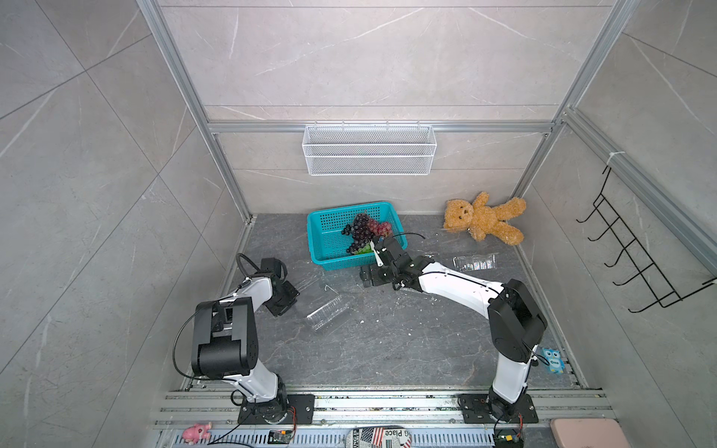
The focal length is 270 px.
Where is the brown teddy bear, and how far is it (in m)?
(461, 215), 1.113 m
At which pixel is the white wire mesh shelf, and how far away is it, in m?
(413, 153), 0.901 m
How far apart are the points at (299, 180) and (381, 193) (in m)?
0.352
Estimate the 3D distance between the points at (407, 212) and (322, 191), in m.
0.401
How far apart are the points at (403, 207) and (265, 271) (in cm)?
68.7
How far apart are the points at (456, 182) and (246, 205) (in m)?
0.918
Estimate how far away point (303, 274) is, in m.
1.039
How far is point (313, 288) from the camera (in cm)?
99.5
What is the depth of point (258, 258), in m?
1.083
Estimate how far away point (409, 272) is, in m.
0.652
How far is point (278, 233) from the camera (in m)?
1.166
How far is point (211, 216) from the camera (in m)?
0.999
